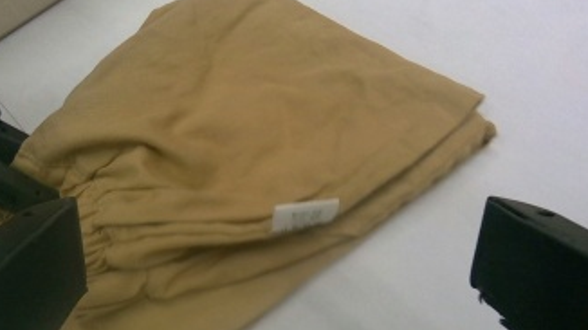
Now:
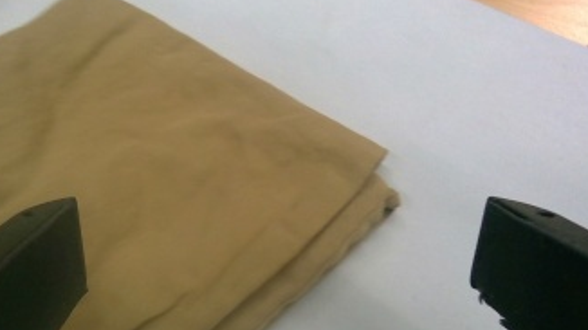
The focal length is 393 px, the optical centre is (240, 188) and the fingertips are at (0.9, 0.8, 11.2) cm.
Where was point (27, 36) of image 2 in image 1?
[194, 2]
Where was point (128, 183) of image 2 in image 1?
[273, 112]
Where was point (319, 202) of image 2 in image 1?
[429, 128]
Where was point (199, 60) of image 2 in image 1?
[322, 26]
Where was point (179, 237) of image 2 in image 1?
[317, 149]
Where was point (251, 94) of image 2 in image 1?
[367, 52]
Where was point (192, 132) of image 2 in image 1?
[320, 78]
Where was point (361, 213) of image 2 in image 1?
[465, 137]
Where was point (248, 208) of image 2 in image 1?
[370, 131]
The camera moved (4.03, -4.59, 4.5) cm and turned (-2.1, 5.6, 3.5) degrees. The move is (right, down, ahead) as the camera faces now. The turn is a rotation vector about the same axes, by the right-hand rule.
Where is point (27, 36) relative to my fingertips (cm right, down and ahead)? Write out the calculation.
Match in image 1: (194, 2)
Lens distortion: small
Corrected for the turn = (194, 2) rotated by (2.1, -5.6, -3.5) degrees = (141, -15)
Disparity in x = 141 - 27 = 114 px
Pixels from centre = 141 - 240 = -99 px
Depth = (focal length * move right - pixels from centre * move ahead) / disparity = (393 * 4.03 - (-99) * 4.5) / 114 = (1583.79 - (-445.5)) / 114 = 2029.29 / 114 = 17.8 cm
Right of the camera = (x - centre x) * depth / focal length = (27 - 240) * 17.8 / 393 = -9.6 cm
Down from the camera = (y - centre y) * depth / focal length = (36 - 188) * 17.8 / 393 = -6.9 cm
From the fingertips = (right, down, depth) - fingertips = (-9.6, -6.9, 17.8) - (0.9, 0.8, 11.2) = (-10.5, -7.7, 6.6) cm
Is that point where the fingertips would close? no
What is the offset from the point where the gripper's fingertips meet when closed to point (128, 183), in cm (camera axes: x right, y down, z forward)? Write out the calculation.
Match in image 1: (273, 112)
Lens distortion: small
Corrected for the turn = (273, 112) rotated by (2.1, -5.6, -3.5) degrees = (229, 96)
Disparity in x = 229 - 128 = 101 px
Pixels from centre = 229 - 240 = -11 px
Depth = (focal length * move right - pixels from centre * move ahead) / disparity = (393 * 4.03 - (-11) * 4.5) / 101 = (1583.79 - (-49.5)) / 101 = 1633.29 / 101 = 16.2 cm
Right of the camera = (x - centre x) * depth / focal length = (128 - 240) * 16.2 / 393 = -4.6 cm
Down from the camera = (y - centre y) * depth / focal length = (183 - 188) * 16.2 / 393 = -0.2 cm
From the fingertips = (right, down, depth) - fingertips = (-4.6, -0.2, 16.2) - (0.9, 0.8, 11.2) = (-5.5, -1.0, 5.0) cm
Is that point where the fingertips would close? no
